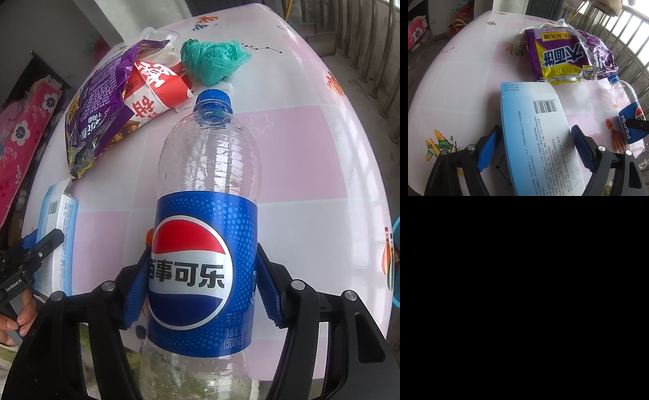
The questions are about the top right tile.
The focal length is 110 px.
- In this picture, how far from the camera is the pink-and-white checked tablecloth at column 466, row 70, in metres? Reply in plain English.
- The distance from the camera to the pink-and-white checked tablecloth at column 466, row 70 is 0.160 metres.
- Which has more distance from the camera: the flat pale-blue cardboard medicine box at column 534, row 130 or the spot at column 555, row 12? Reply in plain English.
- Between the spot at column 555, row 12 and the flat pale-blue cardboard medicine box at column 534, row 130, the greater distance from the camera belongs to the spot at column 555, row 12.
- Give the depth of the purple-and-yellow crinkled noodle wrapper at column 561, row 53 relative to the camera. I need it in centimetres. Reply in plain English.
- The camera is separated from the purple-and-yellow crinkled noodle wrapper at column 561, row 53 by 14.4 centimetres.
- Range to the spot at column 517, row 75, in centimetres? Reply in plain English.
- Seen from the camera, the spot at column 517, row 75 lies at a depth of 17.9 centimetres.
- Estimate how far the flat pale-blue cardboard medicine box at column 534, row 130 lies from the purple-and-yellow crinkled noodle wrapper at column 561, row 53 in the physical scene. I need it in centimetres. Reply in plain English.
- The distance of the purple-and-yellow crinkled noodle wrapper at column 561, row 53 from the flat pale-blue cardboard medicine box at column 534, row 130 is about 12.0 centimetres.
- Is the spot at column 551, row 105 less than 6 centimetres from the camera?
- No
